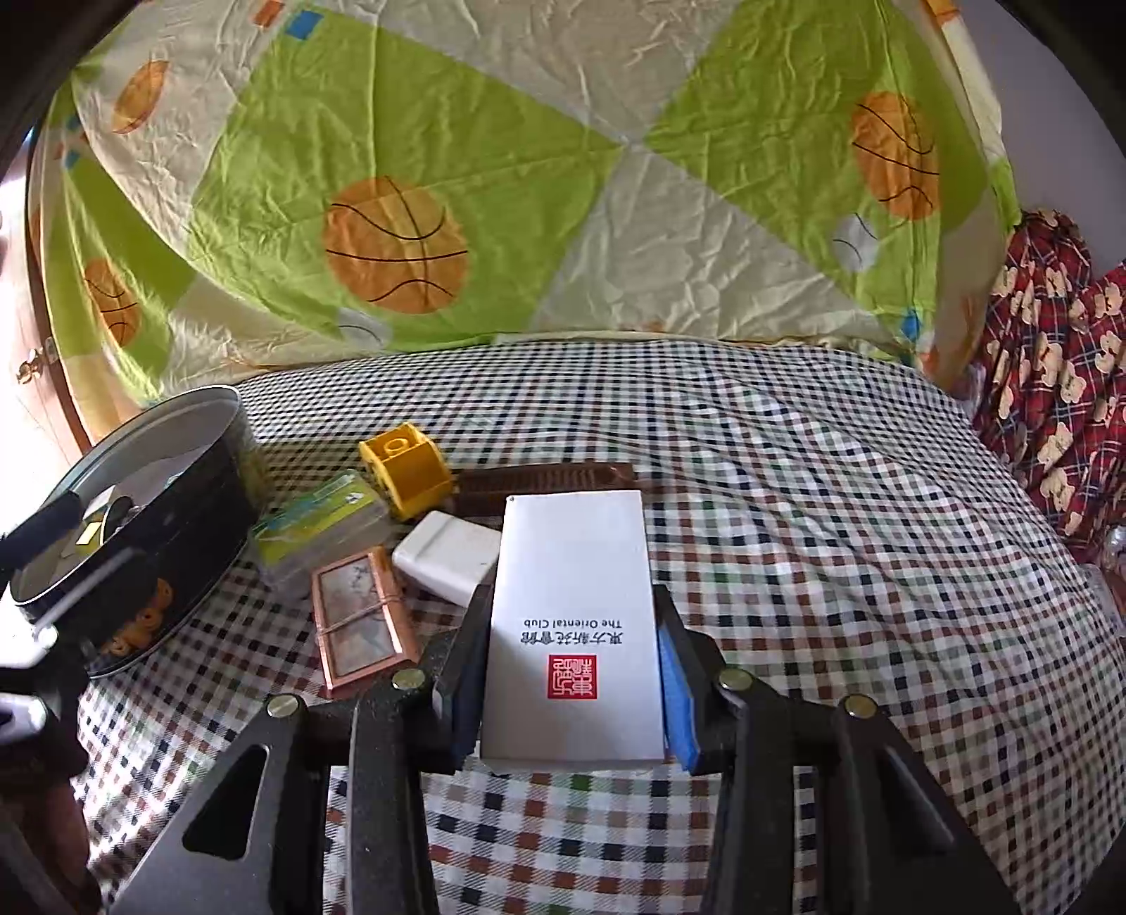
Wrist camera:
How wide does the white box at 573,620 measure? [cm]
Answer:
3.9 cm
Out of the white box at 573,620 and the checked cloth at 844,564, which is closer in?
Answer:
The white box
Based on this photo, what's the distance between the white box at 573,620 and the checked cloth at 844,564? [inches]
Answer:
6.6 in
